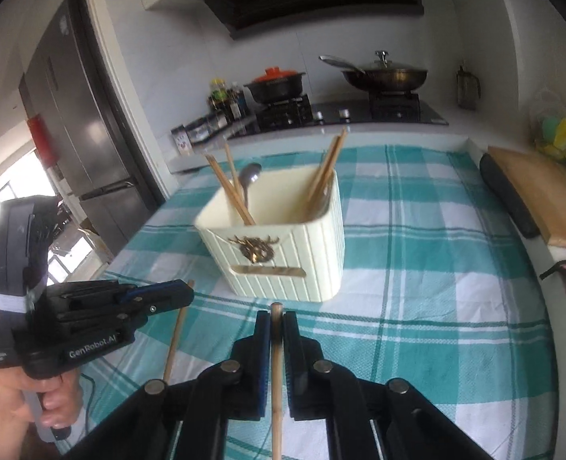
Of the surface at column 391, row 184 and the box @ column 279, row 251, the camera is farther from the surface at column 391, row 184.
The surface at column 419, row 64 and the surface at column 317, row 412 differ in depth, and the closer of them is the surface at column 317, row 412.
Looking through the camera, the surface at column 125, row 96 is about 25 inches away.
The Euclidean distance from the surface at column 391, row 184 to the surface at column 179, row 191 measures 24 inches.
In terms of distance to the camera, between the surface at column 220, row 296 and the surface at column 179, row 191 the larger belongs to the surface at column 179, row 191.
